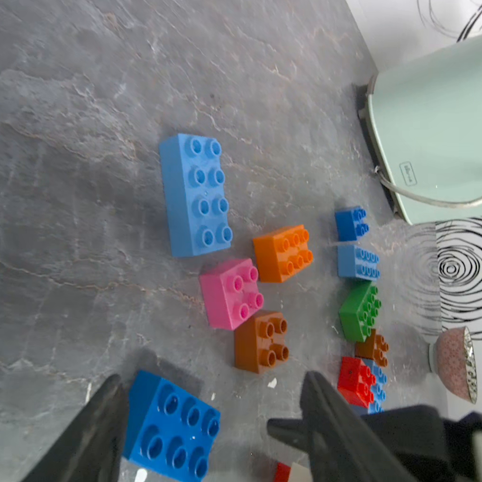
The off-center distance of the orange brick at (284, 255) from the gripper centerline is 5.3 centimetres right.
Only counting the approach direction, the pink brick at (233, 299) is forward of the fingertip plane by 8.2 centimetres.
Aligning the TCP with the pink brick at (233, 299) requires a shift to the right.
The camera is separated from the orange brick at (284, 255) by 23.6 centimetres.
